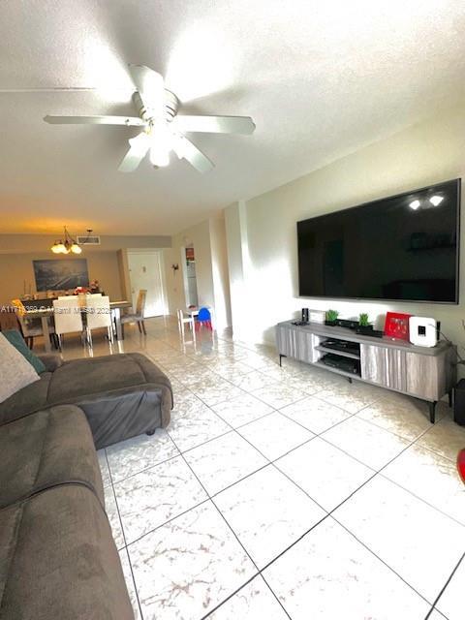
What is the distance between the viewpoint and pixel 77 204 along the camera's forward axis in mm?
3836

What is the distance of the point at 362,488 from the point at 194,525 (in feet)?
3.00

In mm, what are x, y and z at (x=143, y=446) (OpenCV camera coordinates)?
(-654, 1004, 1962)

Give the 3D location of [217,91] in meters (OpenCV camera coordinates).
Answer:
(-0.09, -1.37, 1.67)

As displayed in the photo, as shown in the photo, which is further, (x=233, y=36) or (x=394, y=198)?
(x=394, y=198)

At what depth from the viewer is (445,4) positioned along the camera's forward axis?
1.21 meters

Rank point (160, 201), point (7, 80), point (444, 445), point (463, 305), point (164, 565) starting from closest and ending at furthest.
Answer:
point (164, 565), point (7, 80), point (444, 445), point (463, 305), point (160, 201)

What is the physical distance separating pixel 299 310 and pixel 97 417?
2.67 meters

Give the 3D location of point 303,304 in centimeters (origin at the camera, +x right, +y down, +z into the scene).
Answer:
(94, -7, 353)

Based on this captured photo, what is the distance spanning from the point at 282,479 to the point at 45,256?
25.1 ft

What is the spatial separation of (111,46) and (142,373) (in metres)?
2.02

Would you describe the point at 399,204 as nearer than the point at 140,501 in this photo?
No

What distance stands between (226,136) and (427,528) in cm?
279

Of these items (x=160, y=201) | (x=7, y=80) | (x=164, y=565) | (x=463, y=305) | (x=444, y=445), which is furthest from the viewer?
(x=160, y=201)

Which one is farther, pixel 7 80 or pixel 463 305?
pixel 463 305

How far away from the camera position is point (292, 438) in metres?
1.92

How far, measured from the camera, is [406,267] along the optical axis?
2297 mm

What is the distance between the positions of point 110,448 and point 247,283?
3.06 metres

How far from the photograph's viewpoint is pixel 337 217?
110 inches

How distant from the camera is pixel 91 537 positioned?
0.79 meters

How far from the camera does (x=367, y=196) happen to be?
2639 mm

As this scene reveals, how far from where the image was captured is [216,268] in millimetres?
5621

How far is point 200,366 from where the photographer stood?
11.7 feet
